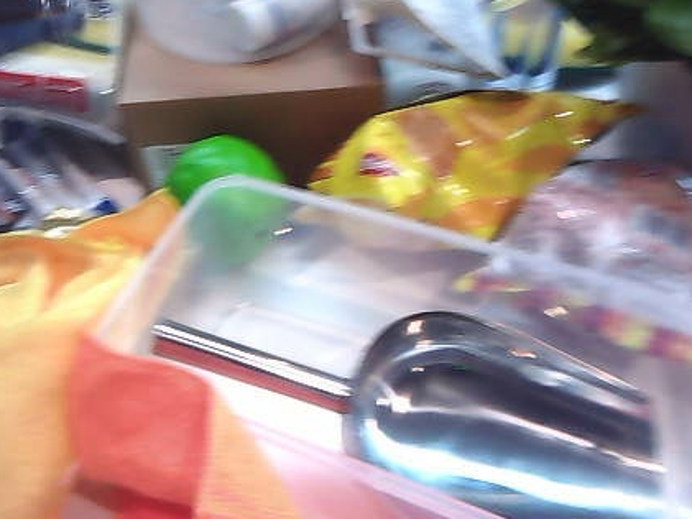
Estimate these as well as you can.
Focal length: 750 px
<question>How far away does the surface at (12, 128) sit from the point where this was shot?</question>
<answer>roughly 0.555 meters</answer>
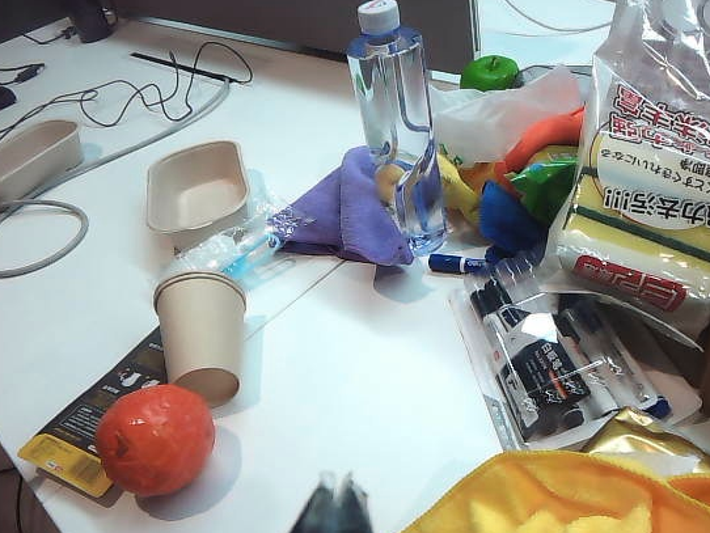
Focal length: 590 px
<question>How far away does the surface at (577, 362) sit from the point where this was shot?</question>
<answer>roughly 0.422 meters</answer>
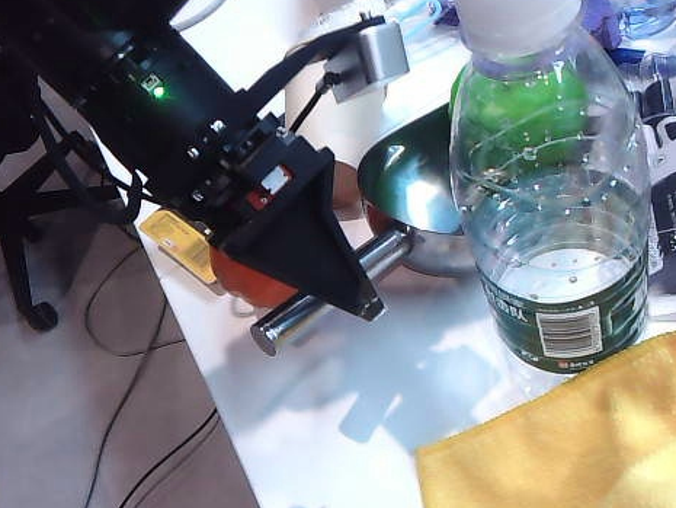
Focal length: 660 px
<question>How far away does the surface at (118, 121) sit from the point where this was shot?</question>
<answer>roughly 0.275 meters</answer>
